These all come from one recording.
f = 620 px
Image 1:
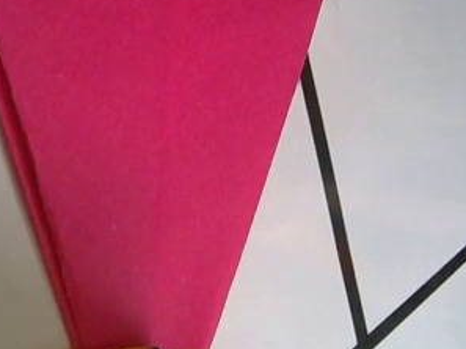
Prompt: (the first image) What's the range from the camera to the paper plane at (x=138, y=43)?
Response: Approx. 0.092 m

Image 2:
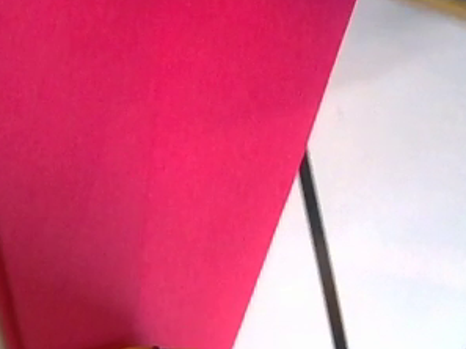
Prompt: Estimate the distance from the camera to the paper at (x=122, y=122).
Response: Approx. 0.093 m

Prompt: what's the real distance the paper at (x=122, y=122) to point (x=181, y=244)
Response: Approx. 0.023 m

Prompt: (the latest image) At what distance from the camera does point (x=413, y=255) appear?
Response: Approx. 0.147 m

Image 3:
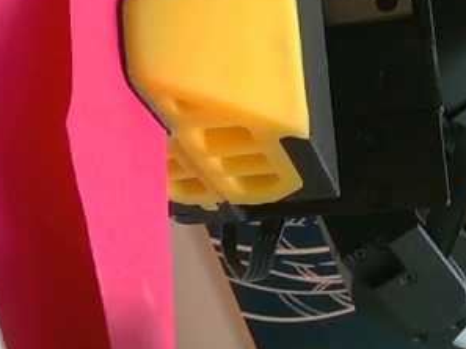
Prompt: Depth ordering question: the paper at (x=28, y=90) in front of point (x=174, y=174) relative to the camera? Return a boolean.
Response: True

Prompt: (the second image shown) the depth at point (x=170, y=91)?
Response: Approx. 0.099 m

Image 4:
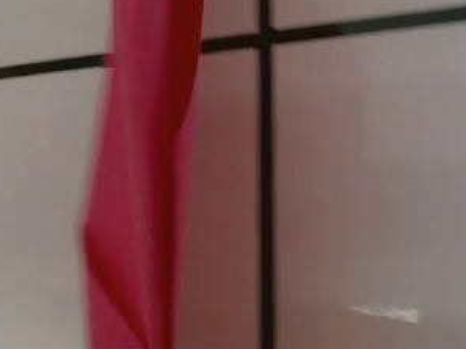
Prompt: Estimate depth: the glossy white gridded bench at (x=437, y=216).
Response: Approx. 0.133 m

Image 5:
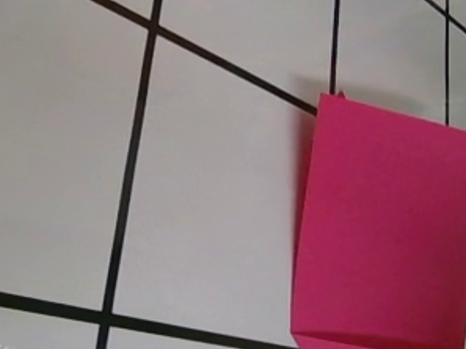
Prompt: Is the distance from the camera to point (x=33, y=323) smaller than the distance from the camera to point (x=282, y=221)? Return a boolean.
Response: True

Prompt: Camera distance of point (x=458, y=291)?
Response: Approx. 0.289 m

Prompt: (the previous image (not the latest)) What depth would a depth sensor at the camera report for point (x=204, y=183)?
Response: Approx. 0.150 m

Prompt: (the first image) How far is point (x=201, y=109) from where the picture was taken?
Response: Approx. 0.102 m

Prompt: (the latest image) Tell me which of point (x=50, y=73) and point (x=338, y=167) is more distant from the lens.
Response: Point (x=338, y=167)

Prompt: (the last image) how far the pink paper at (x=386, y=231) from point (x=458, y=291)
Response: Approx. 0.047 m

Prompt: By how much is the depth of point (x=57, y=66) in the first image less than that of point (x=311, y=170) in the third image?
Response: 0.049 m

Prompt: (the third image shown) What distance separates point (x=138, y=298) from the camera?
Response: Approx. 0.088 m

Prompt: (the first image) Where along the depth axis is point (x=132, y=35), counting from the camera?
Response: Approx. 0.091 m

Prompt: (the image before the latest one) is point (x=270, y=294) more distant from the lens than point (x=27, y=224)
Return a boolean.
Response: False

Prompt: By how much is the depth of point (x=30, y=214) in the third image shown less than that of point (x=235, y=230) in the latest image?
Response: 0.155 m

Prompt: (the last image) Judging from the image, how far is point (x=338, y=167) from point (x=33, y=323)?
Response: Approx. 0.142 m

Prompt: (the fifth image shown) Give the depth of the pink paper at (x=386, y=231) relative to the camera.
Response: Approx. 0.272 m

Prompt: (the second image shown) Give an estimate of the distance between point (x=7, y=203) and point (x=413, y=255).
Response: Approx. 0.098 m

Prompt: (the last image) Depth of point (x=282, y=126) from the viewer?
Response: Approx. 0.256 m

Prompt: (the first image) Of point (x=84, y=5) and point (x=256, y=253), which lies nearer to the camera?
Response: Point (x=84, y=5)

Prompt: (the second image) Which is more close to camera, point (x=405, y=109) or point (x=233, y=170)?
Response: Point (x=233, y=170)

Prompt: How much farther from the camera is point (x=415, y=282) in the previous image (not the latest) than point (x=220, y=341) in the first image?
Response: 0.025 m

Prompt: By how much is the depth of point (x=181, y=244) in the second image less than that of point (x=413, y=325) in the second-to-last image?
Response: 0.031 m

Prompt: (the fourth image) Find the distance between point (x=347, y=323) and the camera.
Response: Approx. 0.136 m

